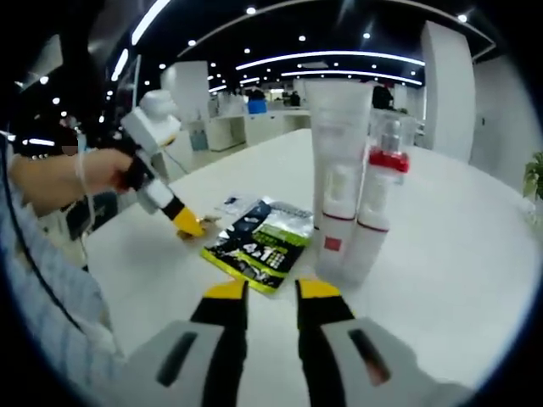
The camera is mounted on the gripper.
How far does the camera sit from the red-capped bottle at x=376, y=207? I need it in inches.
4.5 in

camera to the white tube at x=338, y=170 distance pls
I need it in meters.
0.131 m

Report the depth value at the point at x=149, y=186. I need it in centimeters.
16.1 cm

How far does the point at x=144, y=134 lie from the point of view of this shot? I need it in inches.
6.0 in

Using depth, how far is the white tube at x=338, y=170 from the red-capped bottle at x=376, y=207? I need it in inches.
1.6 in

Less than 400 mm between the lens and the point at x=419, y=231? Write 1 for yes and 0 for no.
1

